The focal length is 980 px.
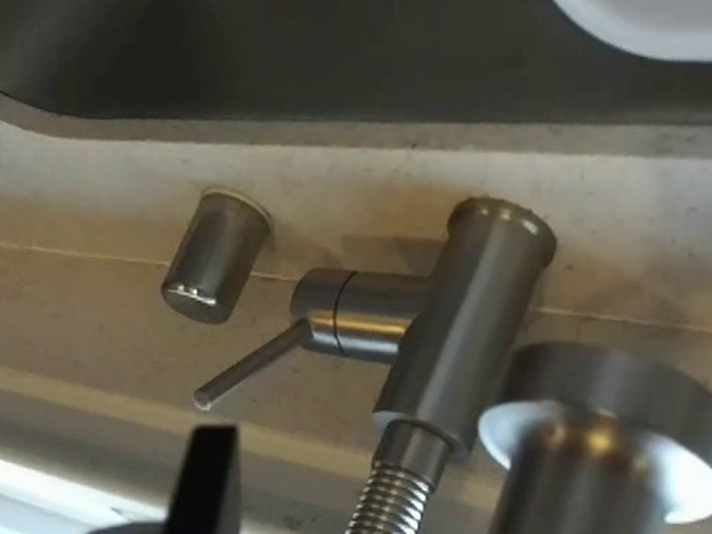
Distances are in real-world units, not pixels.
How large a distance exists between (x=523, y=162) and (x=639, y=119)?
5.0 cm

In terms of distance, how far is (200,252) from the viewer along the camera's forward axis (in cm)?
54.0

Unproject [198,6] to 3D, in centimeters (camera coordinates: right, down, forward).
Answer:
(-9.4, -15.4, 59.3)

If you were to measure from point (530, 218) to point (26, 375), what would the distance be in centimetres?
38.0

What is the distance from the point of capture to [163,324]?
0.639 m

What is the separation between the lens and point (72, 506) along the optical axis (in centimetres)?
65.3

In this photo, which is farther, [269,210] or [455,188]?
[269,210]

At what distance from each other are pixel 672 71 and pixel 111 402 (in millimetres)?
386

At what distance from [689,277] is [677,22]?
0.123m

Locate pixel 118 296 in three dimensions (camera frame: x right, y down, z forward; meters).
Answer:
(-0.165, 0.021, 0.674)

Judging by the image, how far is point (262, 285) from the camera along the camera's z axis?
2.031 ft

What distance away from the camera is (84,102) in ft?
1.909

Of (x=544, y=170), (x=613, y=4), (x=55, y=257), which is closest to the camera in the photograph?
(x=613, y=4)

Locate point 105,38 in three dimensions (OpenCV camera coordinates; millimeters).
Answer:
(-155, -141, 614)

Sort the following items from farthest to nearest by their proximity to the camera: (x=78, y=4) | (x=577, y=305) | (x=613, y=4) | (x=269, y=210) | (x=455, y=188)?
(x=78, y=4)
(x=269, y=210)
(x=577, y=305)
(x=455, y=188)
(x=613, y=4)

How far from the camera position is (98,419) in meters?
0.610

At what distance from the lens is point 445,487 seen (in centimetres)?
49.0

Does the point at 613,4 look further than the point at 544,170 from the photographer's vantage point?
No

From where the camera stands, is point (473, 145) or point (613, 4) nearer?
point (613, 4)

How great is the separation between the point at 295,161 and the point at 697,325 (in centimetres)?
21.5

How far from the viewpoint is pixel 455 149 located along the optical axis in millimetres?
447

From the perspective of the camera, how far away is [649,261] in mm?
458

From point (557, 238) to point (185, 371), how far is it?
0.838ft
